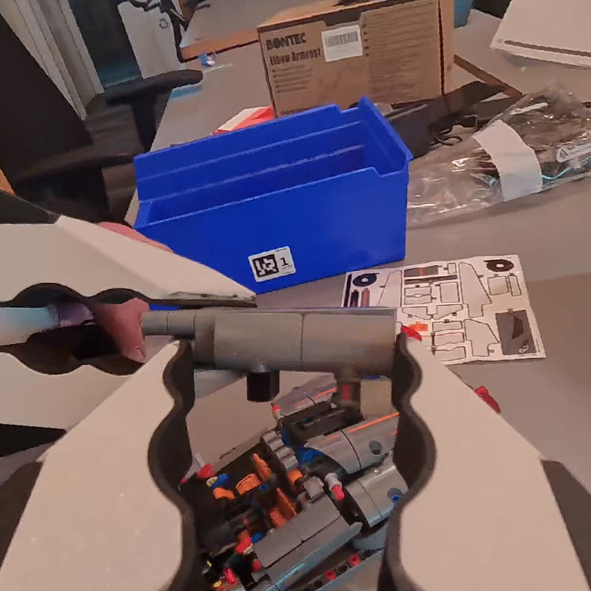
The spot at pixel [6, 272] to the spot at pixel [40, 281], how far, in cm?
Approximately 1.3 centimeters.
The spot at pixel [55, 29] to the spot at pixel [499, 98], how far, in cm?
Approximately 556.2 centimeters.
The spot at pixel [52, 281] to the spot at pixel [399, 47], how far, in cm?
Approximately 82.5 centimeters.
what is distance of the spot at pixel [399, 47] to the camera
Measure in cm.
Approximately 88.2 centimeters.
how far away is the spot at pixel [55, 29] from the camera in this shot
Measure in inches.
Approximately 212.2 inches.
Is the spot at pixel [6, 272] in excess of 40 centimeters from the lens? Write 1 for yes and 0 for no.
0
